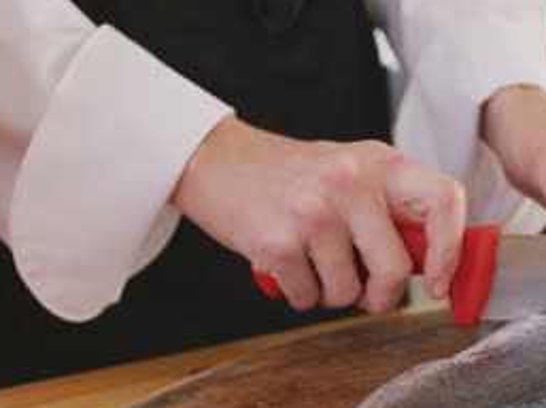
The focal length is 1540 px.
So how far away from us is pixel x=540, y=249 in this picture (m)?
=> 0.878
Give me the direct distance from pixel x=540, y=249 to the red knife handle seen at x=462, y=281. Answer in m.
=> 0.050
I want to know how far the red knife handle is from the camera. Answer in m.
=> 0.867
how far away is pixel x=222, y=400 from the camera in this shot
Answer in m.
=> 0.841
